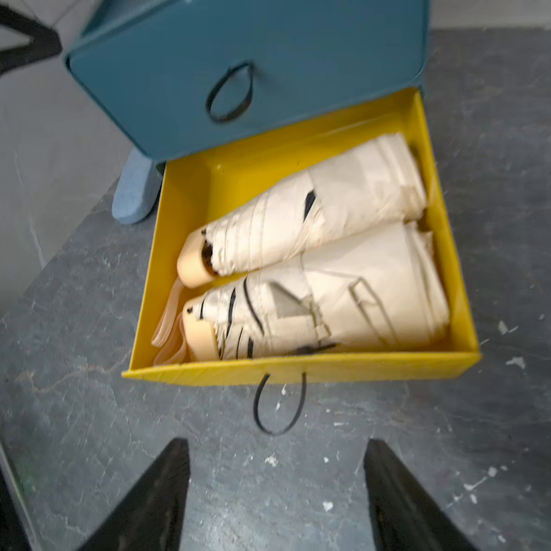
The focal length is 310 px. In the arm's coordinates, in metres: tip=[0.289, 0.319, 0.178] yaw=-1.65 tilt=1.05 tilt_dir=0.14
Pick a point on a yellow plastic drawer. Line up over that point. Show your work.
Yellow plastic drawer: pixel (212, 180)
Going straight down, the gripper lands at: (366, 468)
Gap right in the picture ~ -0.100 m
Gap up in the picture ~ 0.217 m
Picture right, in the arm's axes = (cos(yaw), sin(yaw)) = (cos(-1.65), sin(-1.65)) = (-0.079, -0.997)
Picture up, in the arm's axes = (-sin(yaw), cos(yaw)) = (0.997, -0.079)
Move = gap right * picture right + gap up * picture up = -0.100 * (-0.079, -0.997) + 0.217 * (0.997, -0.079) = (0.224, 0.083) m
Target = tip + move = (0.289, 0.319) + (0.224, 0.083) = (0.513, 0.402) m
Length of the move = sqrt(0.224**2 + 0.083**2) = 0.239 m
Lined up to begin with (within 0.02 m)? 0.239 >= 0.02, so no
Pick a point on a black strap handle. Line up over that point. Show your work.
Black strap handle: pixel (243, 106)
Going straight down, the gripper lands at: (366, 468)
Gap right in the picture ~ -0.022 m
Gap up in the picture ~ 0.154 m
Picture right, in the arm's axes = (cos(yaw), sin(yaw)) = (cos(-1.65), sin(-1.65)) = (-0.079, -0.997)
Picture up, in the arm's axes = (-sin(yaw), cos(yaw)) = (0.997, -0.079)
Move = gap right * picture right + gap up * picture up = -0.022 * (-0.079, -0.997) + 0.154 * (0.997, -0.079) = (0.155, 0.010) m
Target = tip + move = (0.289, 0.319) + (0.155, 0.010) = (0.444, 0.329) m
Length of the move = sqrt(0.155**2 + 0.010**2) = 0.155 m
Lined up to begin with (within 0.02 m)? 0.155 >= 0.02, so no
